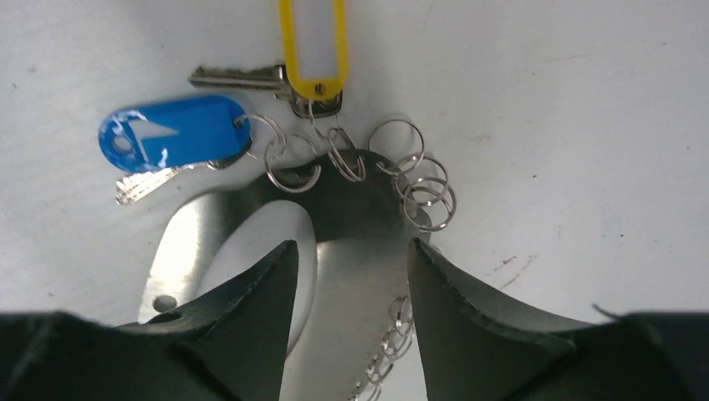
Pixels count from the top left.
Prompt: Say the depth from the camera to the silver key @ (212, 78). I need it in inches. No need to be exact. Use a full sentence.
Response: The silver key @ (212, 78) appears at a camera distance of 5 in.

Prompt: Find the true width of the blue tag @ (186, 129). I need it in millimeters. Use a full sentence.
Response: The true width of the blue tag @ (186, 129) is 22 mm.

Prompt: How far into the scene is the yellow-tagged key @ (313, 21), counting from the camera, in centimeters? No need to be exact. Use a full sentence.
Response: In this image, the depth of the yellow-tagged key @ (313, 21) is roughly 12 cm.

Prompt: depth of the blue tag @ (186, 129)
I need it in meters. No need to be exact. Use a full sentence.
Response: Along the camera's viewing axis, the blue tag @ (186, 129) is 0.12 m out.

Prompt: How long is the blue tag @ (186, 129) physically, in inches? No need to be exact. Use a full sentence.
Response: The longest side of the blue tag @ (186, 129) is approximately 2 in.

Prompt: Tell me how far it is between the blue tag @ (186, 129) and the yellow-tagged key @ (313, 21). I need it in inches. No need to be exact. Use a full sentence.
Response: The estimated distance from the yellow-tagged key @ (313, 21) to the blue tag @ (186, 129) is 2 in.

